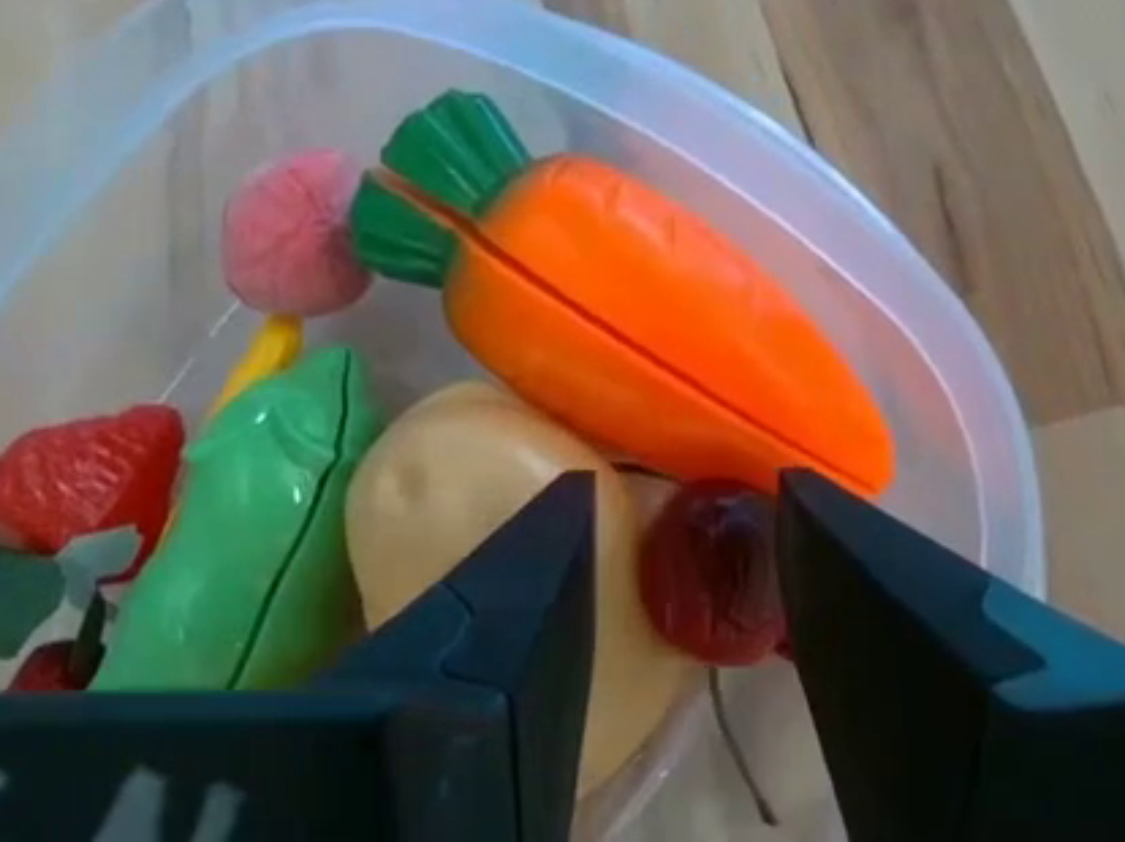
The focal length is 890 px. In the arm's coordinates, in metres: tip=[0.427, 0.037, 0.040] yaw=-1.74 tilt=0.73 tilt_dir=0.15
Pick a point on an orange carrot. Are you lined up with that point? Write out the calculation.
Orange carrot: at (653, 324)
Spot straight below the gripper: (702, 511)
Gap right in the picture ≈ -0.004 m
Gap up in the picture ≈ 0.022 m
Picture right, in the arm's axes = (cos(yaw), sin(yaw)) = (cos(-1.74), sin(-1.74)) = (-0.168, -0.986)
Picture up, in the arm's axes = (-sin(yaw), cos(yaw)) = (0.986, -0.168)
Move = gap right * picture right + gap up * picture up = -0.004 * (-0.168, -0.986) + 0.022 * (0.986, -0.168) = (0.022, 0.000) m
Goal = tip + move = (0.427, 0.037) + (0.022, 0.000) = (0.449, 0.037) m
Distance to move = sqrt(0.022^2 + 0.000^2) = 0.022 m
Lined up (within 0.02 m)? 0.022 >= 0.02, so no
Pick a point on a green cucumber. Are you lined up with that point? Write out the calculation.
Green cucumber: at (248, 552)
Spot straight below the gripper: (702, 511)
Gap right in the picture ≈ -0.060 m
Gap up in the picture ≈ -0.005 m
Picture right, in the arm's axes = (cos(yaw), sin(yaw)) = (cos(-1.74), sin(-1.74)) = (-0.168, -0.986)
Picture up, in the arm's axes = (-sin(yaw), cos(yaw)) = (0.986, -0.168)
Move = gap right * picture right + gap up * picture up = -0.060 * (-0.168, -0.986) + (-0.005) * (0.986, -0.168) = (0.005, 0.060) m
Goal = tip + move = (0.427, 0.037) + (0.005, 0.060) = (0.432, 0.097) m
Distance to move = sqrt(0.005^2 + 0.060^2) = 0.060 m
Lined up (within 0.02 m)? 0.060 >= 0.02, so no
